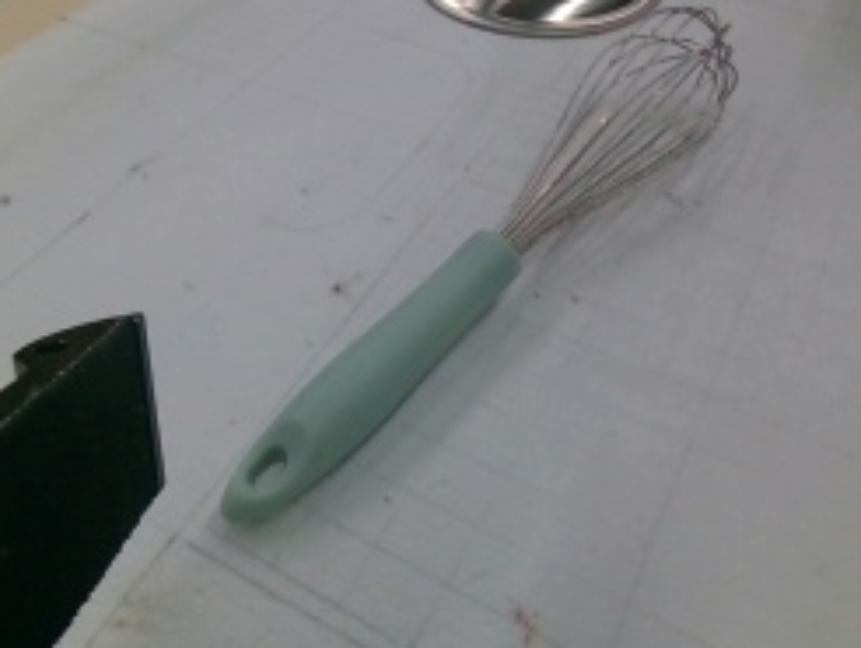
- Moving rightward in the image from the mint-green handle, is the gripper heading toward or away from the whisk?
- Toward
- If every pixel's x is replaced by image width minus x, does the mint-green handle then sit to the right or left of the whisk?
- Right
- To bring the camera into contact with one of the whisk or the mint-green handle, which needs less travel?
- The mint-green handle
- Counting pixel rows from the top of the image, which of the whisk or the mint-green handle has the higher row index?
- The mint-green handle
